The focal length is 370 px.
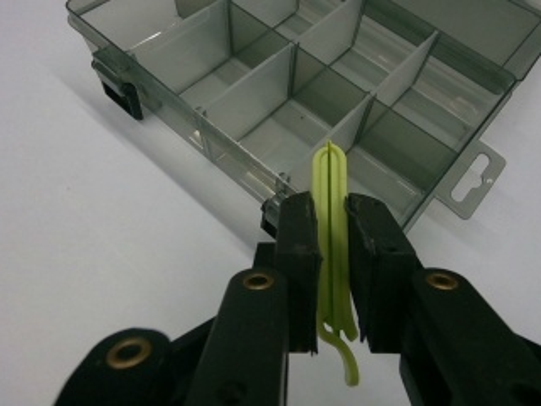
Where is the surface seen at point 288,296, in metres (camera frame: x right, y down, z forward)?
(0.003, 0.017, 0.065)

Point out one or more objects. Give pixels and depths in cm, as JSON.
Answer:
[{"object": "black latch", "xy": [120, 95], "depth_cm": 18.9}, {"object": "open grey organizer box", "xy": [305, 93], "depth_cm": 20.4}, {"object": "thin yellow-green clip", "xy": [333, 220], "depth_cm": 8.7}]

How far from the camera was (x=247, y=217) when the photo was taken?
18.5 centimetres

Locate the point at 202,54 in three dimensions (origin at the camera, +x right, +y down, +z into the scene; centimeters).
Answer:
(-3.8, -8.4, 21.1)

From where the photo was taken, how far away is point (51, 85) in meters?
0.22

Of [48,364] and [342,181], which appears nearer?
[342,181]

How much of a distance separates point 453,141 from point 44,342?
0.743 feet

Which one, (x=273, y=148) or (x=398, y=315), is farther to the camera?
(x=273, y=148)

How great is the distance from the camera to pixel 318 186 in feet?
0.29

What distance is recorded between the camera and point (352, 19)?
21.5 centimetres

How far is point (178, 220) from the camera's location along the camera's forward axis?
0.601ft

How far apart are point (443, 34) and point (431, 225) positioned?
10.2 cm

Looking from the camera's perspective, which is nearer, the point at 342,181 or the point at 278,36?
the point at 342,181

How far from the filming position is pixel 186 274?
171mm

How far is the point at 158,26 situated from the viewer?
233 mm

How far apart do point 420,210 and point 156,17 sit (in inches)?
7.62

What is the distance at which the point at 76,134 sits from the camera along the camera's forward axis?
0.672 ft

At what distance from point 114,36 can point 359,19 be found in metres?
0.14
